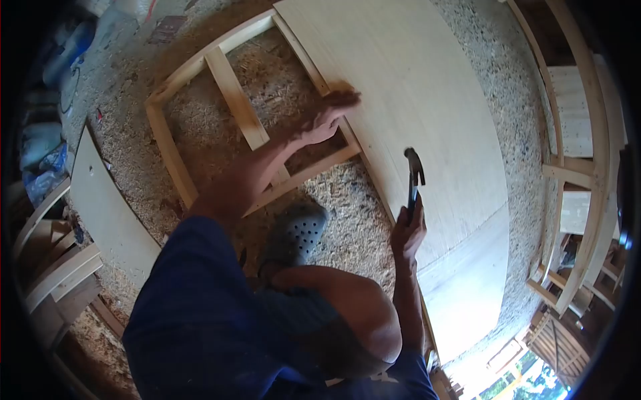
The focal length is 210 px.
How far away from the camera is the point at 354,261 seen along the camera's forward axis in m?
0.63

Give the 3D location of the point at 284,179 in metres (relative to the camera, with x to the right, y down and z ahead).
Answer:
(-0.086, -0.043, 0.489)

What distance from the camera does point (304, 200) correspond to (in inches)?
22.09

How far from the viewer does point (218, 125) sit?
514 mm

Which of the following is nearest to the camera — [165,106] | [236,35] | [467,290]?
[236,35]

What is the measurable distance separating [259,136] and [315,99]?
0.18 m

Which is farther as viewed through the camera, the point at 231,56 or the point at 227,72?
the point at 231,56

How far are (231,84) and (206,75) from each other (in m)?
0.19

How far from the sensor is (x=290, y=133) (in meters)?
0.40

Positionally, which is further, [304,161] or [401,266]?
[304,161]

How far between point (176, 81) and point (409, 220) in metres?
0.73

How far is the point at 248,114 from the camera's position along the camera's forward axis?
44.0 centimetres

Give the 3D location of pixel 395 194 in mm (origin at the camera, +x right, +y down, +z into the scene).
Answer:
(194, -5, 504)

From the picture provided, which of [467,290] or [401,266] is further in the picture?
[467,290]

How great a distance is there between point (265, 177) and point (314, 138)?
13.6 cm

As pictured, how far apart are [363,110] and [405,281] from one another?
0.42m

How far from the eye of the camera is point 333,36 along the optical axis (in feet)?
1.29

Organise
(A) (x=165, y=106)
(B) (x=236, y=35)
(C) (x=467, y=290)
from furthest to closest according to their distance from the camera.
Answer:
1. (C) (x=467, y=290)
2. (A) (x=165, y=106)
3. (B) (x=236, y=35)

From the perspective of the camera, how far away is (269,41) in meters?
0.47

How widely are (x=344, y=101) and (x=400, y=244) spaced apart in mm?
346

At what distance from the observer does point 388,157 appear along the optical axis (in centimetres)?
48.3

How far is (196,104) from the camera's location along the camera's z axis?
19.28 inches

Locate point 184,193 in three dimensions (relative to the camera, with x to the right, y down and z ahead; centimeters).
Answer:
(-36.7, -0.9, 46.7)
